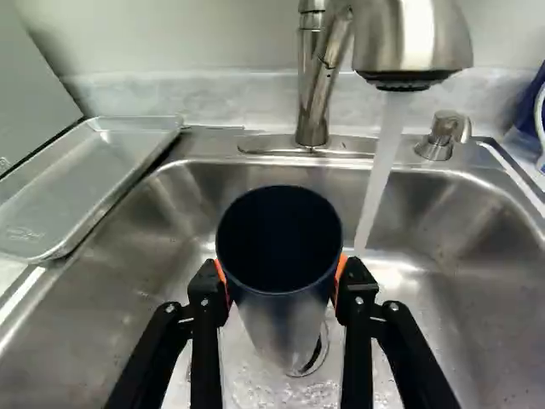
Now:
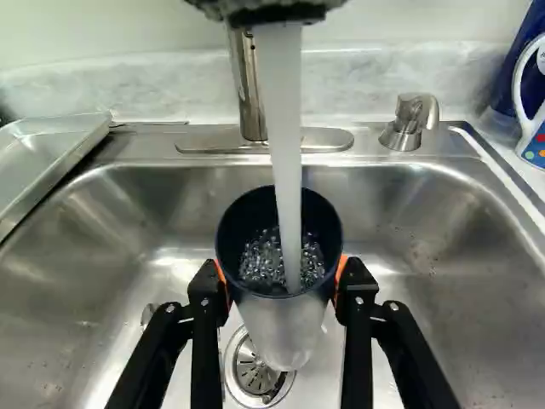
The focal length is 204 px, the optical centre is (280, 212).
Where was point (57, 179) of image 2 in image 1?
[143, 170]
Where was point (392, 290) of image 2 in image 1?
[418, 285]
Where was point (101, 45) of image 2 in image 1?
[180, 60]
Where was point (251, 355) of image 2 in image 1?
hidden
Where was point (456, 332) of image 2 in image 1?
[476, 321]
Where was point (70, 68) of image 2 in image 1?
[151, 77]
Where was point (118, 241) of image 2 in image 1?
[180, 224]
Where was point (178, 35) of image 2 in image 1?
[245, 55]
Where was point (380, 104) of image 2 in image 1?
[414, 118]
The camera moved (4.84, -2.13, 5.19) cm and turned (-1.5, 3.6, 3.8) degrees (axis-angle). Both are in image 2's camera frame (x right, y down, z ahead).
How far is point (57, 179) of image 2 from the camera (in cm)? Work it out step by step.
In image 1: (143, 170)
Lens distortion: too large to triangulate
Depth by eye ≈ 25.3 cm
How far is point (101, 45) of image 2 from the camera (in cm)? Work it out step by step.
In image 1: (180, 60)
Lens distortion: too large to triangulate
Depth by eye ≈ 30.4 cm
